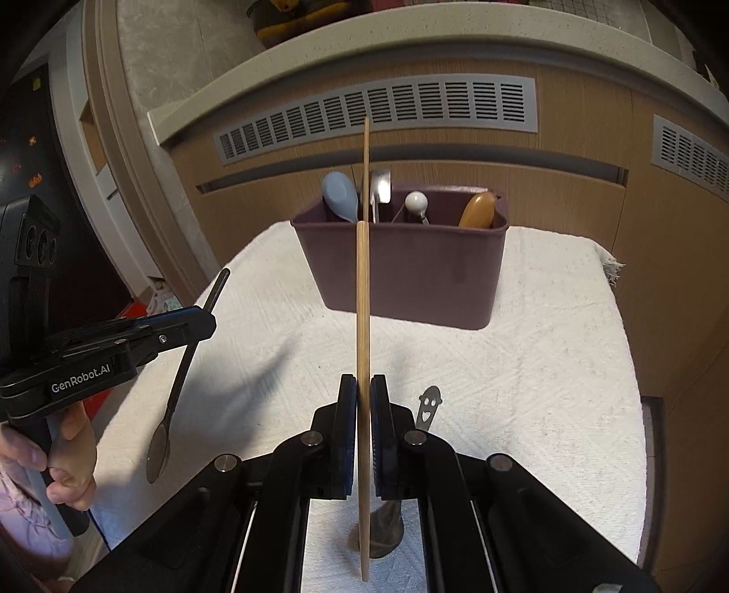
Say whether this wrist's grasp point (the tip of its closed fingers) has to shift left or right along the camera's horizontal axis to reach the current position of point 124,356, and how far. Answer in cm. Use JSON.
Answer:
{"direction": "left", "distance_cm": 11.3}

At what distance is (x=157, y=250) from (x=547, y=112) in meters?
0.900

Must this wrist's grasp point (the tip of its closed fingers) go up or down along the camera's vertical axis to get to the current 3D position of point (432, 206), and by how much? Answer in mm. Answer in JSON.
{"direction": "up", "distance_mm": 137}

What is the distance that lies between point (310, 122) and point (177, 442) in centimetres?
47.9

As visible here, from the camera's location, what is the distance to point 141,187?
1.555 ft

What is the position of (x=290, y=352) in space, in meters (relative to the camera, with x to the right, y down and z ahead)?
(-0.073, 0.043, 0.271)

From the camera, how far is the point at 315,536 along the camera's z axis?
0.142m

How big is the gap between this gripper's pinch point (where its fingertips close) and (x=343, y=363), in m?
0.124

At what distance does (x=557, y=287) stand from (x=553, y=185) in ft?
0.540

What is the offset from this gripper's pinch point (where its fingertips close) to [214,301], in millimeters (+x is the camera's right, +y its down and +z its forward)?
(-105, -42, 47)

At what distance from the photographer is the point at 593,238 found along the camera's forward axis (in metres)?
0.317

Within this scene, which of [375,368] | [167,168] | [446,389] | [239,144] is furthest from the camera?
[167,168]

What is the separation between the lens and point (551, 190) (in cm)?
30.9

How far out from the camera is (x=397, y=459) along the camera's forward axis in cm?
7.0

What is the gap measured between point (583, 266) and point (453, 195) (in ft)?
0.689

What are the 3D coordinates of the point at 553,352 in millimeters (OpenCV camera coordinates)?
(171, 39, 208)

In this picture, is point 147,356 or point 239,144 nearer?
point 147,356

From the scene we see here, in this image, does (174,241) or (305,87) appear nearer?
(305,87)

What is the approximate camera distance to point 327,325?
292mm

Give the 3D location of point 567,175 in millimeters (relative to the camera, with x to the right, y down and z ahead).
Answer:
(288, -188, 282)

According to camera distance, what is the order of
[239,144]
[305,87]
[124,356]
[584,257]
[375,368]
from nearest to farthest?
[124,356], [375,368], [584,257], [305,87], [239,144]

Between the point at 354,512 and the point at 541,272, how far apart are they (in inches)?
12.31

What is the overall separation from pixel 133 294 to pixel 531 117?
2312 millimetres

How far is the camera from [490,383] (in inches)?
8.05

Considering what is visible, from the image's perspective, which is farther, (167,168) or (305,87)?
(167,168)

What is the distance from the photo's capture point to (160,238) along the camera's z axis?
1.884 feet

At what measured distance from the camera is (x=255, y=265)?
411 millimetres
